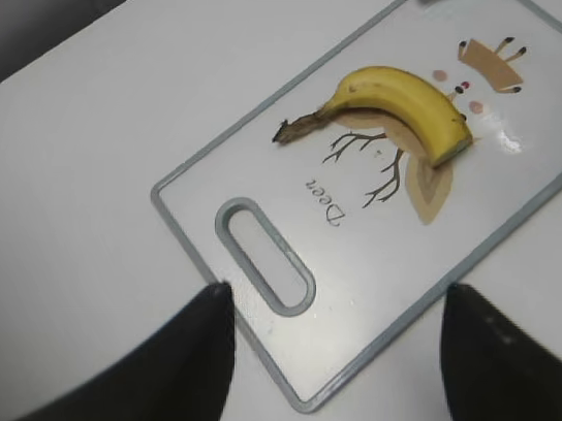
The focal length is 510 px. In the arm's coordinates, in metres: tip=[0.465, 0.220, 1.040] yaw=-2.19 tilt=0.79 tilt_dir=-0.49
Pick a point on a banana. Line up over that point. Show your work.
Banana: pixel (394, 91)
Spot straight below the gripper: (376, 384)
Offset right in the image ≈ 0.021 m
Offset up in the image ≈ 0.217 m
Image right, in the arm's axes = (cos(yaw), sin(yaw)) = (cos(-2.19), sin(-2.19)) = (-0.580, -0.814)
Image up, in the arm's axes = (-sin(yaw), cos(yaw)) = (0.814, -0.580)
Move = offset right · image right + offset up · image up = 0.021 · (-0.580, -0.814) + 0.217 · (0.814, -0.580) = (0.164, -0.143) m
New position = tip + move = (0.465, 0.220) + (0.164, -0.143) = (0.629, 0.077) m
Length of the move = √(0.164² + (-0.143)²) = 0.218 m
Lined up to begin with (within 0.02 m)? 0.218 ≥ 0.02, so no
